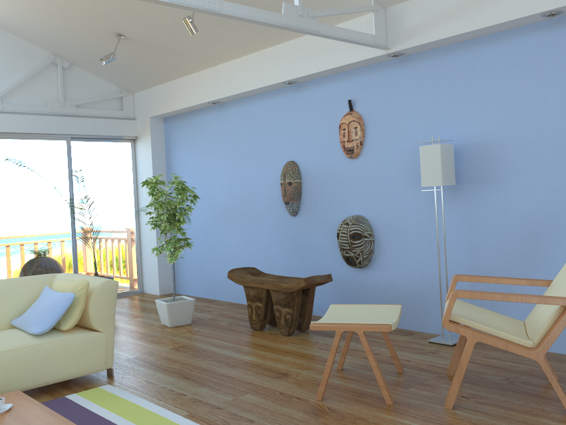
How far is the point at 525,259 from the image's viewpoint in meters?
4.10

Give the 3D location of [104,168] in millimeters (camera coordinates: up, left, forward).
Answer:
(544, 2209, 7237)

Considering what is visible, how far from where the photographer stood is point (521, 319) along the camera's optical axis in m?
4.15

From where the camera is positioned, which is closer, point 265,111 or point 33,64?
point 265,111

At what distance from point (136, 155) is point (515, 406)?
5.63 m

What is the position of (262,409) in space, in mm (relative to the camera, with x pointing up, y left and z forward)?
(-1057, 111, 3193)

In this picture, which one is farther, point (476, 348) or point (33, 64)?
point (33, 64)

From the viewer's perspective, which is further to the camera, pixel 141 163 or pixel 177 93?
pixel 141 163

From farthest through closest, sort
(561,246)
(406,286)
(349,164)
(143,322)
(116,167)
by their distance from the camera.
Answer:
(116,167) > (143,322) > (349,164) > (406,286) > (561,246)

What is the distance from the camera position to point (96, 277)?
4006 millimetres

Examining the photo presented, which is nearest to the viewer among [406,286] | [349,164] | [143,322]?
[406,286]

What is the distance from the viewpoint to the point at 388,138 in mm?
4862

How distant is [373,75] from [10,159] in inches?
161

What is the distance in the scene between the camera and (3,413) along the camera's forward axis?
269 cm

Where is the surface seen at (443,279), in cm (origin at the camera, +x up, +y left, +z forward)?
(-51, -123, 457)

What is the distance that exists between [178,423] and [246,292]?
220 cm

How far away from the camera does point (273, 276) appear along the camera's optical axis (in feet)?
17.1

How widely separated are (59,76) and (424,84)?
4339mm

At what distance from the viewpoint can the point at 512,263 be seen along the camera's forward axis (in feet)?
13.7

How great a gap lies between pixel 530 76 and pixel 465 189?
902mm

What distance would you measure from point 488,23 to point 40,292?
3636mm

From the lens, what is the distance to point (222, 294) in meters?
6.65

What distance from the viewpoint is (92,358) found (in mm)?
3755
